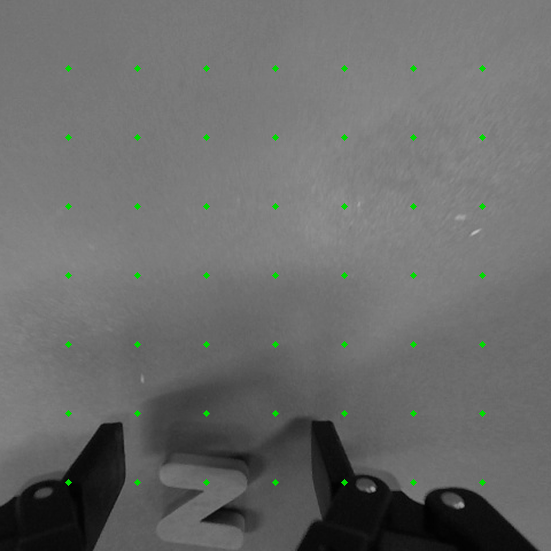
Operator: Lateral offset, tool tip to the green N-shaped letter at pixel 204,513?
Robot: 0.004 m to the left
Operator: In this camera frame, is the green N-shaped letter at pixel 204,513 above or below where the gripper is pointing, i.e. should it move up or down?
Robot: down
